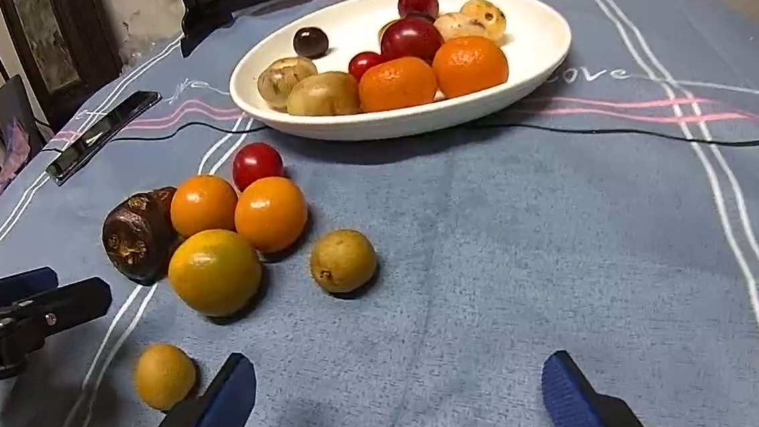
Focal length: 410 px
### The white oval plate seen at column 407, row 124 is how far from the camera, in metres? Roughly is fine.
~0.20 m

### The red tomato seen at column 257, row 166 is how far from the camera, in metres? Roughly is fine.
~0.21 m

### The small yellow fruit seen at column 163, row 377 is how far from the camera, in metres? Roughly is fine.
~0.13 m

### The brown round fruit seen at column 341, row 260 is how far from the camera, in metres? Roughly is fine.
~0.16 m

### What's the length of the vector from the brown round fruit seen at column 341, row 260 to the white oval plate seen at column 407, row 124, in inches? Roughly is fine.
~3 in

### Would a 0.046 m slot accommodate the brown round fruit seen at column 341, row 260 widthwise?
Yes

